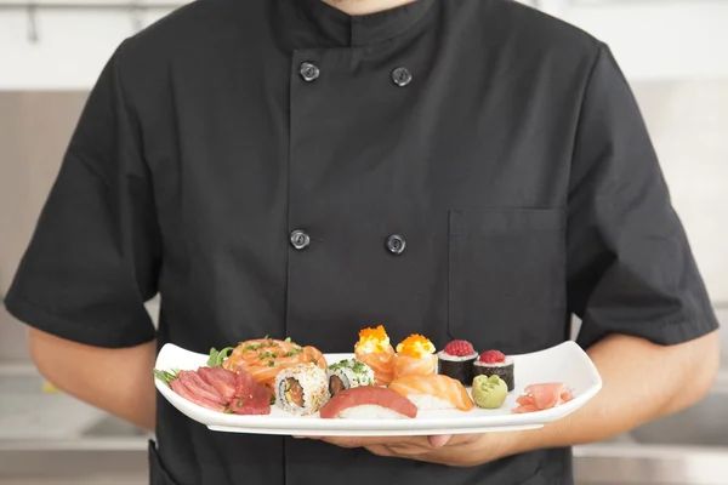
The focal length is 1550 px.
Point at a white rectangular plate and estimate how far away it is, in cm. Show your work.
Pixel: (427, 422)
Endpoints: (176, 408), (598, 389)
Apparent size = √((598 − 176)² + (408 − 389)²) = 422 px
Physical size ≈ 31.9 cm
Depth = focal length × physical size / apparent size = 1550 × 31.9 / 422 = 117.2 cm
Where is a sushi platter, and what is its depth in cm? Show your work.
Pixel: (373, 388)
Endpoints: (158, 388), (598, 388)
Apparent size = 598 − 158 = 440 px
Physical size ≈ 35.6 cm
Depth = focal length × physical size / apparent size = 1550 × 35.6 / 440 = 125.4 cm
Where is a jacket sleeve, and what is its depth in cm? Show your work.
Pixel: (627, 227)
Endpoints: (601, 47), (652, 341)
Apparent size = √((652 − 601)² + (341 − 47)²) = 298 px
Physical size ≈ 26.8 cm
Depth = focal length × physical size / apparent size = 1550 × 26.8 / 298 = 139.4 cm
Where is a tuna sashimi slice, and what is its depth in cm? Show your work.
Pixel: (368, 399)
Endpoints: (322, 406), (411, 401)
Apparent size = √((411 − 322)² + (406 − 401)²) = 89 px
Physical size ≈ 7.1 cm
Depth = focal length × physical size / apparent size = 1550 × 7.1 / 89 = 123.7 cm
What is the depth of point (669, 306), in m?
1.398
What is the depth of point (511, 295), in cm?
139.5
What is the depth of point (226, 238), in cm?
137.3
